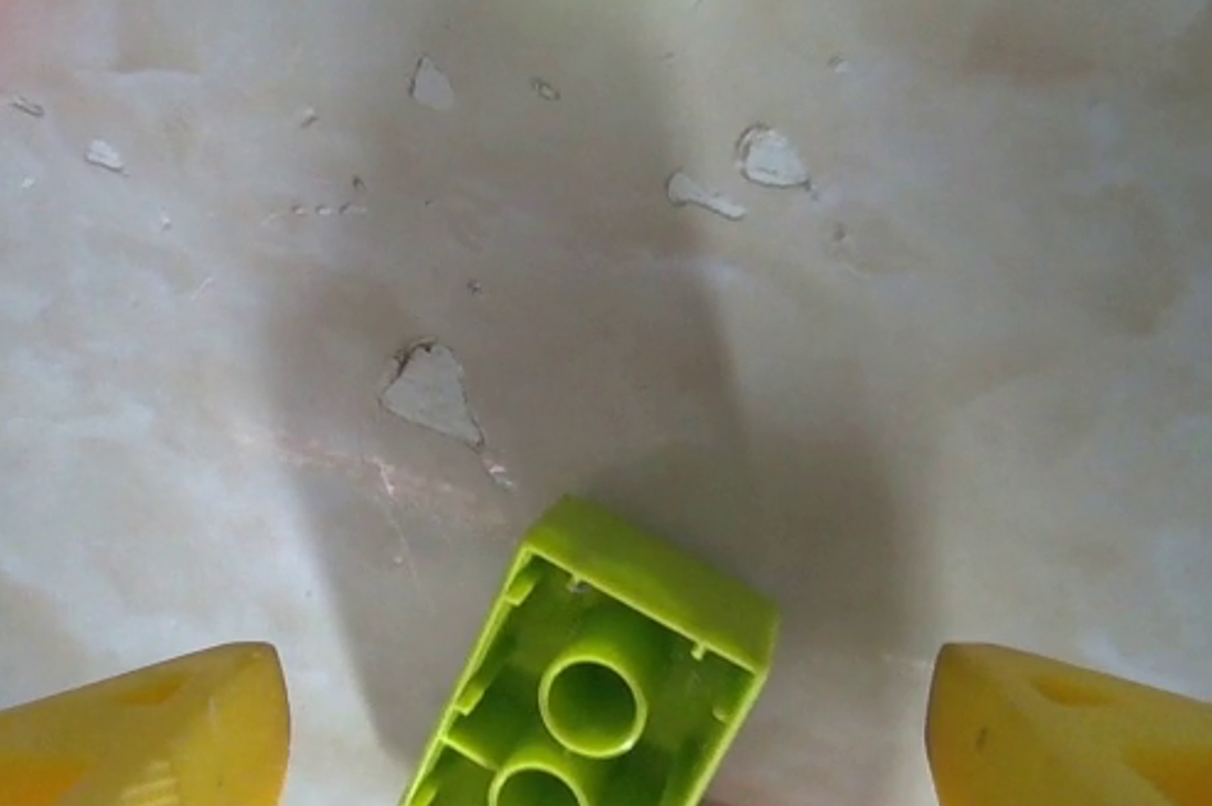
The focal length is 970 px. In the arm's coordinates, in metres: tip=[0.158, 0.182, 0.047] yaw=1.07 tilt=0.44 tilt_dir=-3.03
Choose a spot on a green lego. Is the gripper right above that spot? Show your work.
Green lego: pixel (578, 723)
Where the gripper would land: (656, 610)
Gap right in the image ≈ -0.010 m
Gap up in the image ≈ -0.015 m
Image right, in the arm's axes = (cos(yaw), sin(yaw)) = (cos(1.07), sin(1.07)) = (0.480, 0.877)
Image up, in the arm's axes = (-sin(yaw), cos(yaw)) = (-0.877, 0.480)
Move = gap right × image right + gap up × image up = -0.010 × (0.480, 0.877) + (-0.015) × (-0.877, 0.480) = (0.008, -0.016) m
Target = tip + move = (0.158, 0.182) + (0.008, -0.016) = (0.166, 0.166) m
Distance to move = √(0.008² + (-0.016)²) = 0.018 m
Lined up (within 0.02 m)? 0.018 < 0.02, so yes
